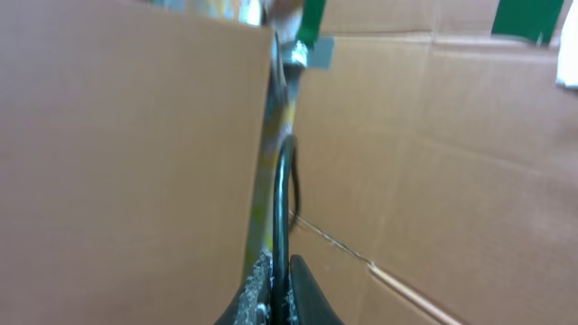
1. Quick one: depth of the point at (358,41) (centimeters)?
Looks like 41.2 centimeters.
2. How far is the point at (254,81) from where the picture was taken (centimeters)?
Approximately 45.9 centimeters.
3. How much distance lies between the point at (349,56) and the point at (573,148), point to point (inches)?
About 10.8 inches apart.
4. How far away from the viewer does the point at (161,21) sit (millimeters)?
Approximately 355 millimeters.
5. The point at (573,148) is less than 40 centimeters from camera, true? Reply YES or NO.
YES
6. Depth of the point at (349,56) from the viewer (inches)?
Approximately 16.7 inches.
